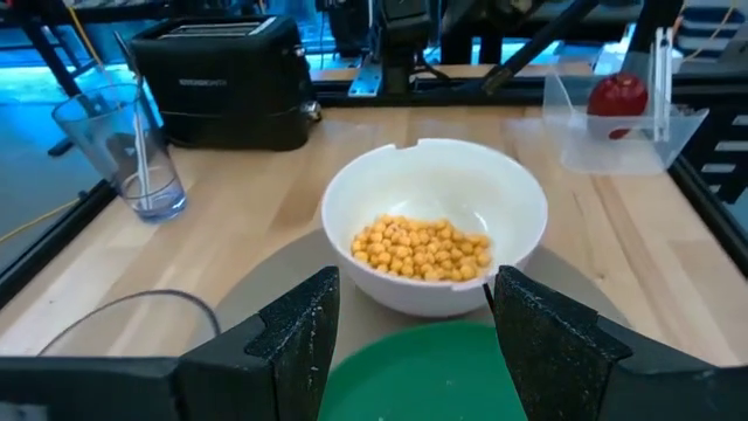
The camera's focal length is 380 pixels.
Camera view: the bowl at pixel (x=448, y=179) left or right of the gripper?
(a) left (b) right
(b)
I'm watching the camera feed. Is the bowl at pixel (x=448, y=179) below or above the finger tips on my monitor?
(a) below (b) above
(b)
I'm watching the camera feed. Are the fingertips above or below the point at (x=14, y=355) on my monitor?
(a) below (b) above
(b)
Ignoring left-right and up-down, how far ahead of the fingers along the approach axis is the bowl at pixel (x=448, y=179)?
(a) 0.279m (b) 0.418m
(a)
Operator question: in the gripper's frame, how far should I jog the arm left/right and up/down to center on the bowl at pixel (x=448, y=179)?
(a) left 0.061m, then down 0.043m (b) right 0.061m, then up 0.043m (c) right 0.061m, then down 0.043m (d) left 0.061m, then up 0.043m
(c)
